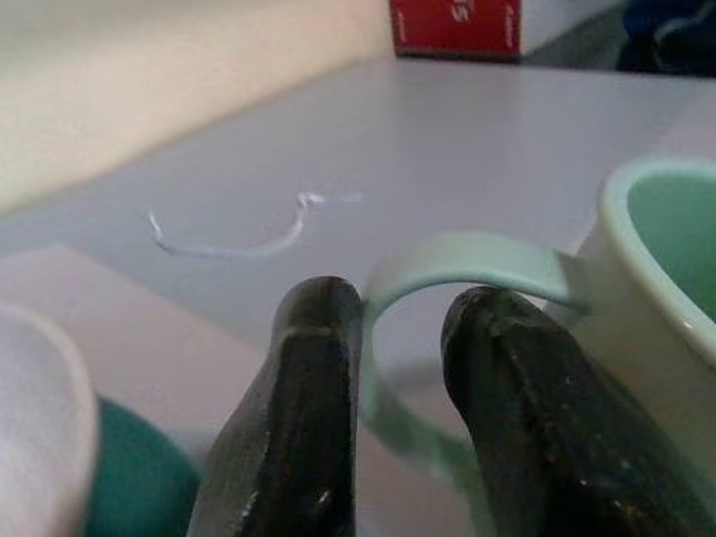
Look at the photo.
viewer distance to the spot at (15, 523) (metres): 0.138
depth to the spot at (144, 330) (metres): 0.233
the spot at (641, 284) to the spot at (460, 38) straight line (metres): 0.549
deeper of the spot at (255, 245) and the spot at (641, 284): spot at (255, 245)
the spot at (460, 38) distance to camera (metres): 0.578
